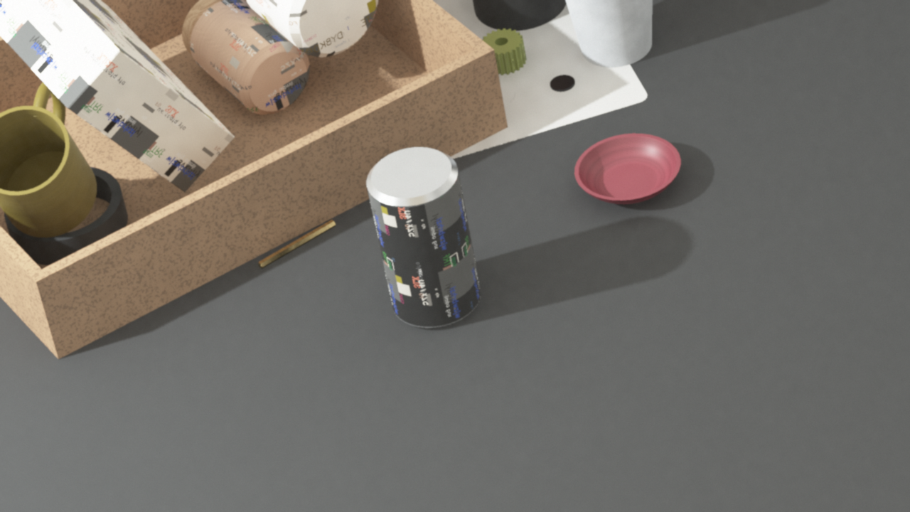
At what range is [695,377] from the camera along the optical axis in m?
2.556

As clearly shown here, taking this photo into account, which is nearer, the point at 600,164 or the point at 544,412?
the point at 544,412

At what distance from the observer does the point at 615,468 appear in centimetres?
249.7

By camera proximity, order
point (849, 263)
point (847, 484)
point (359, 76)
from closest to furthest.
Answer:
point (847, 484), point (849, 263), point (359, 76)

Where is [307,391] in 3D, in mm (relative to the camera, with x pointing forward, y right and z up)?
(2607, -106, -97)

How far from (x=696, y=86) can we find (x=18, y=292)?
1.801 feet

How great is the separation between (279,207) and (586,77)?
0.284 meters

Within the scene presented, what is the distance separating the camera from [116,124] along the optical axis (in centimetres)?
267.9

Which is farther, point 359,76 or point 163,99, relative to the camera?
point 359,76

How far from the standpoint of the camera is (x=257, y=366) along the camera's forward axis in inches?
103.80

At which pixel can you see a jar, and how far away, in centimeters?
[245,55], 283.0 centimeters

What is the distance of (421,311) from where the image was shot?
2.626 meters

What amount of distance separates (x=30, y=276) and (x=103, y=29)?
19.3cm

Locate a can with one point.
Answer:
[424,237]

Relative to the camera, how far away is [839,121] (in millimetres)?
2755

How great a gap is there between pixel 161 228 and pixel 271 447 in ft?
0.675

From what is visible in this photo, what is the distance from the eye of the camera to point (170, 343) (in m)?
2.671

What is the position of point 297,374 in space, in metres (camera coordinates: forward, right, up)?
(2.623, -0.114, -0.085)

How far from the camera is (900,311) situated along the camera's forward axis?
2.577 metres
